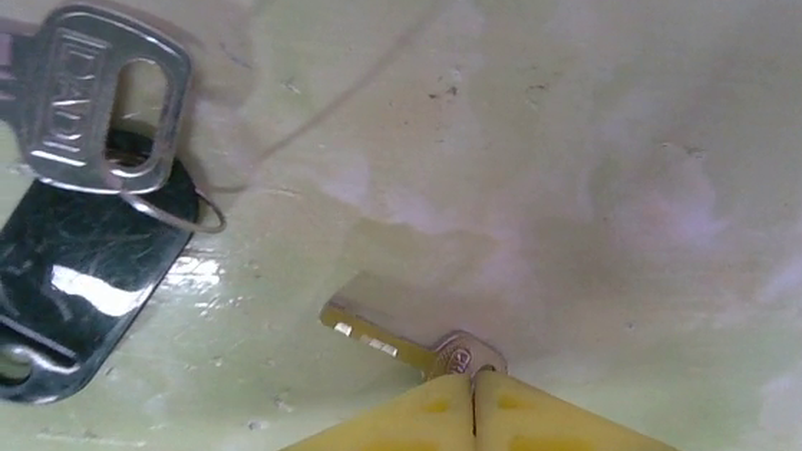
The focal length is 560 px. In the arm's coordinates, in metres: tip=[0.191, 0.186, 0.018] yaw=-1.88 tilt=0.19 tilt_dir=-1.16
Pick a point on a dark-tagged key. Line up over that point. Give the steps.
Dark-tagged key: pixel (83, 257)
Where the gripper would land: (465, 367)
Offset right in the image ≈ -0.058 m
Offset up in the image ≈ 0.029 m
Image right, in the arm's axes = (cos(yaw), sin(yaw)) = (cos(-1.88), sin(-1.88)) = (-0.304, -0.953)
Image up, in the arm's axes = (-sin(yaw), cos(yaw)) = (0.953, -0.304)
Move = offset right × image right + offset up × image up = -0.058 × (-0.304, -0.953) + 0.029 × (0.953, -0.304) = (0.045, 0.046) m
Target = tip + move = (0.191, 0.186) + (0.045, 0.046) = (0.236, 0.232) m
Distance to move = √(0.045² + 0.046²) = 0.064 m
Lined up before moving (within 0.02 m)? 0.064 ≥ 0.02, so no
